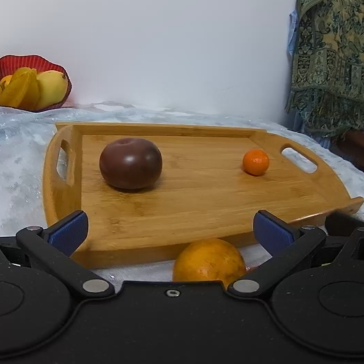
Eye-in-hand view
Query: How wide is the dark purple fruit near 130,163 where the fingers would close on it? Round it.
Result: The physical width of the dark purple fruit near 130,163 comes out to 7 cm.
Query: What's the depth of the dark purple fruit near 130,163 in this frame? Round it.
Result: The z-distance from the camera to the dark purple fruit near 130,163 is 25 cm.
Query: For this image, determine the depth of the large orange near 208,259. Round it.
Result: The large orange near 208,259 sits 15 cm from the camera.
